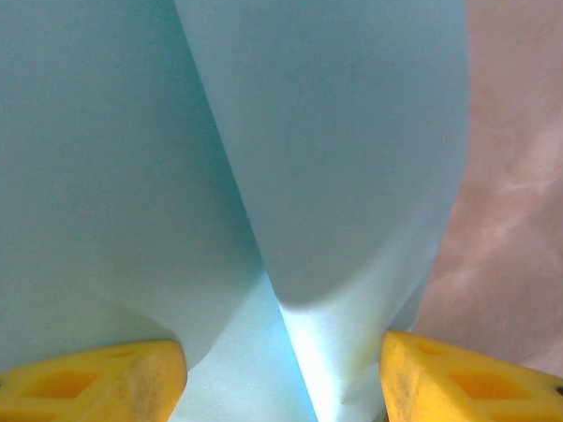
From the camera, how far is the point at 370,116, in centimetres? Just the number. Answer: 7.8
What depth would a depth sensor at the camera report for the point at 60,378, in centimetres? Just the number. Answer: 7.0
Please report how much more distance separates the camera from the point at 451,133 than from the point at 434,395. Report lengths in centimetres. Just the number. Answer: 2.0
